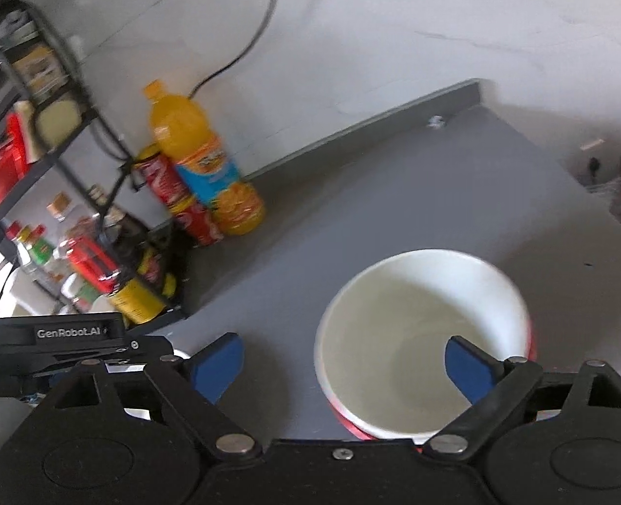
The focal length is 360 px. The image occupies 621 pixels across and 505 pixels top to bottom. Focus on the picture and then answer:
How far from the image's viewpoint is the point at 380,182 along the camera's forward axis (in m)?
0.529

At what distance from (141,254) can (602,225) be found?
2.009 feet

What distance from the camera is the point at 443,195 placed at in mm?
456

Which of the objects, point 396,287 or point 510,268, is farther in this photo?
point 510,268

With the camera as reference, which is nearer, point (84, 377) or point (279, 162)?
point (84, 377)

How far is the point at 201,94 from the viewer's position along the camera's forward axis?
50.3 cm

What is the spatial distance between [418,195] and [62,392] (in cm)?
47.0

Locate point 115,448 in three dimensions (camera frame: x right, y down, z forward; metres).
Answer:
(-0.036, 0.034, 0.051)

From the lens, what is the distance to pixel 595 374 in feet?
0.219

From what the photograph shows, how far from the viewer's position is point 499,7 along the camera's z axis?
0.440 meters

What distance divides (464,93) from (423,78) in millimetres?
79

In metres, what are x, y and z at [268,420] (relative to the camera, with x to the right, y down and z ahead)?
(-0.048, 0.178, 0.356)

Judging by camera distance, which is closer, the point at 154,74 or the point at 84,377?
the point at 84,377

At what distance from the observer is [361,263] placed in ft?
1.448

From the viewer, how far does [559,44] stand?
0.482m

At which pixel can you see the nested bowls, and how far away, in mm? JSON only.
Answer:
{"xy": [423, 335], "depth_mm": 302}

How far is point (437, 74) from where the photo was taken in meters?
0.525

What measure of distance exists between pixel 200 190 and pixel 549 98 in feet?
2.219
